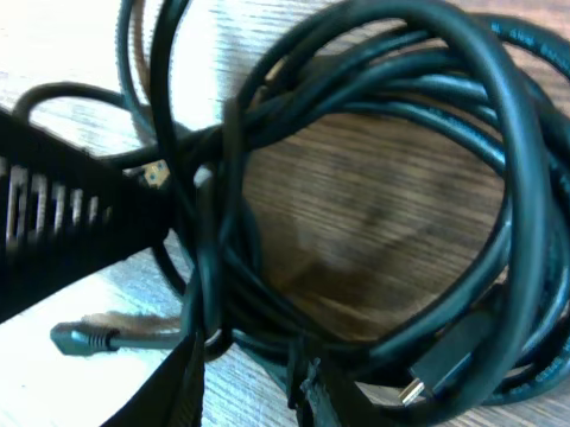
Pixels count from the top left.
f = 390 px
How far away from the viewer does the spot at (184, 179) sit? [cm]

12.2 cm.

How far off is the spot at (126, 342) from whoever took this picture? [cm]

15.8 cm.

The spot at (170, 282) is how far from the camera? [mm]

149 mm.

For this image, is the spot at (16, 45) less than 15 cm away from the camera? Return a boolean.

False

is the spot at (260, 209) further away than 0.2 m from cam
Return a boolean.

False

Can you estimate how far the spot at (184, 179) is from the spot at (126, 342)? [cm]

8.3 cm.

